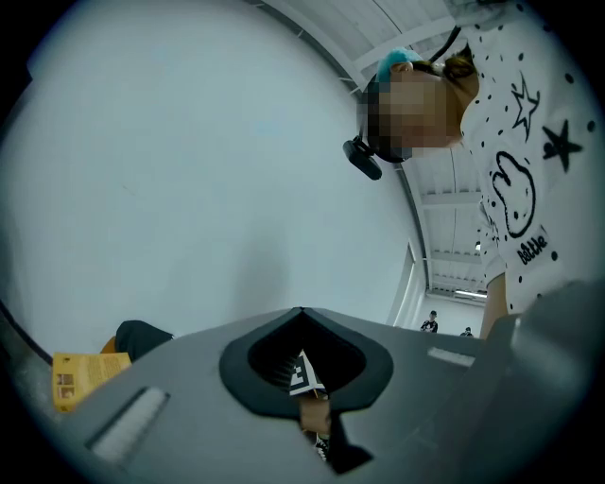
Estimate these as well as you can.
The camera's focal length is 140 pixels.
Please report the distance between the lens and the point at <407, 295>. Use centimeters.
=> 264.7 cm
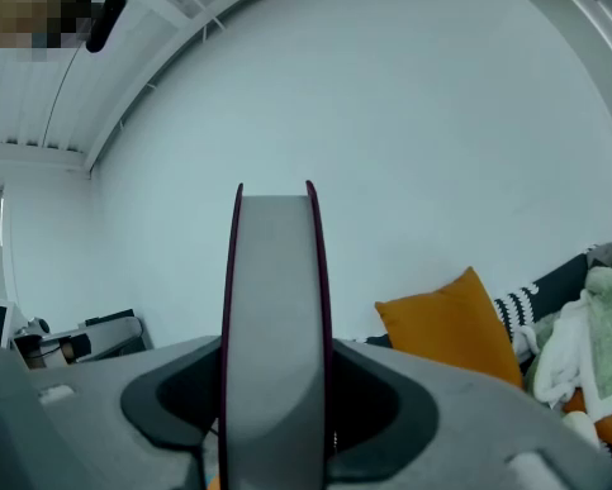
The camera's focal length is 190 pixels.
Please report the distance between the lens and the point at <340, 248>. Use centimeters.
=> 72.1 cm
